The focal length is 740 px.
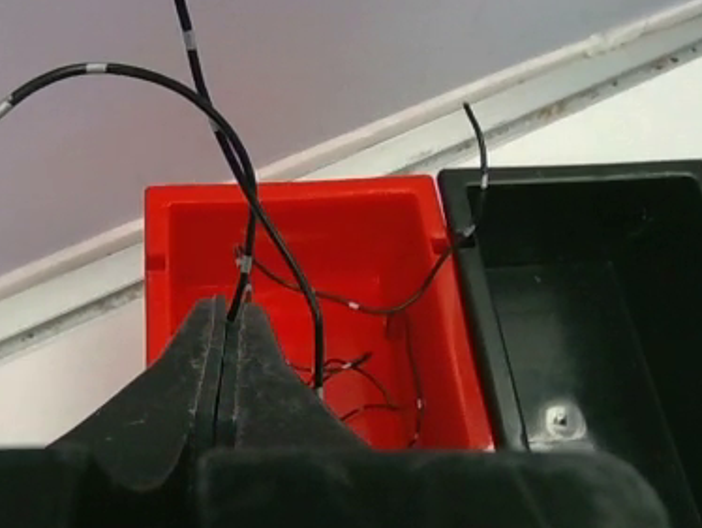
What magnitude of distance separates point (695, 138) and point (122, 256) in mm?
330

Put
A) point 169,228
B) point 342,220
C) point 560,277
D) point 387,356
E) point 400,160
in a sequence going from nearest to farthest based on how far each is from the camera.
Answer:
point 169,228
point 342,220
point 387,356
point 560,277
point 400,160

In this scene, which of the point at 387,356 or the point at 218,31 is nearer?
the point at 218,31

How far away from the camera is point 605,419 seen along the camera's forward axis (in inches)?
13.96

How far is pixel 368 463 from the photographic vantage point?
0.034m

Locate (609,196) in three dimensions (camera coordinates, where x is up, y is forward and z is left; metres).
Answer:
(0.030, 0.333, -0.111)

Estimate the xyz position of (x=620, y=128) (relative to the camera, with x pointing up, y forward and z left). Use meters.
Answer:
(0.078, 0.440, -0.154)

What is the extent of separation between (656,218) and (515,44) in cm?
14.4

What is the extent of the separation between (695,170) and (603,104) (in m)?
0.131

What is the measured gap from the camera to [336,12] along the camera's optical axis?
1.066 feet

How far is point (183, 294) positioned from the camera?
1.056ft

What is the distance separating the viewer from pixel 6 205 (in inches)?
12.29

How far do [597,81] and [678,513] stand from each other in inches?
9.83

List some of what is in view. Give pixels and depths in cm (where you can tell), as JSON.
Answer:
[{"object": "thin black cable", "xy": [149, 74]}, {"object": "red bin", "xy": [190, 224], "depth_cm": 29.5}]

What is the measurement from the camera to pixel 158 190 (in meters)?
0.290

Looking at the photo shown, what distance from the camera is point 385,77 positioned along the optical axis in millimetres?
392

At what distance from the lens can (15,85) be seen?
0.260 metres

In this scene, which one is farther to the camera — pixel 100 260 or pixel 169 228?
pixel 100 260
